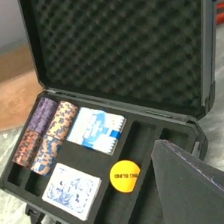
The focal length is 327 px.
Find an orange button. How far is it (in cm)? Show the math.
Location: (125, 175)
Edges: (118, 191), (128, 160)
Size in the image = √((128 - 118)² + (191 - 160)²) = 33 px
Real size ≈ 4.9 cm
Depth = focal length · real size / size in the image = 327 · 4.9 / 33 = 48.6 cm
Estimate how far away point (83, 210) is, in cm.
49.8
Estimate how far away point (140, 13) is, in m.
0.46
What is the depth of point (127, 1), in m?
0.47
